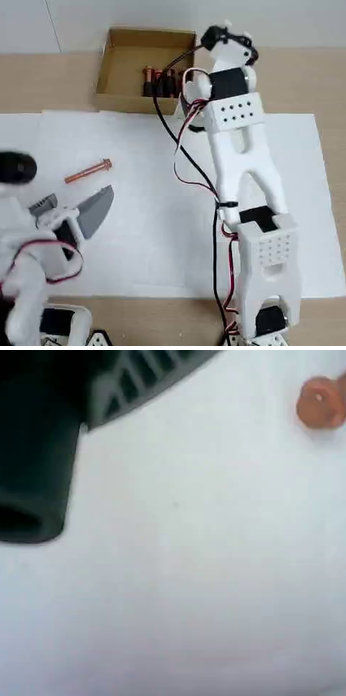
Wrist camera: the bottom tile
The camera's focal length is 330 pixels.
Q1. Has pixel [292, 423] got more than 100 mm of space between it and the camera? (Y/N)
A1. Y

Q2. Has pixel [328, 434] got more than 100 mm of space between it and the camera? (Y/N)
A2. Y

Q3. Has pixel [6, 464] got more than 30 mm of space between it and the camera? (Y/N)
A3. Y

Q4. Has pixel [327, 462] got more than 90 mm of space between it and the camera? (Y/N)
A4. Y

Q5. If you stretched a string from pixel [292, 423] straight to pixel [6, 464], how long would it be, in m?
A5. It's about 0.185 m.

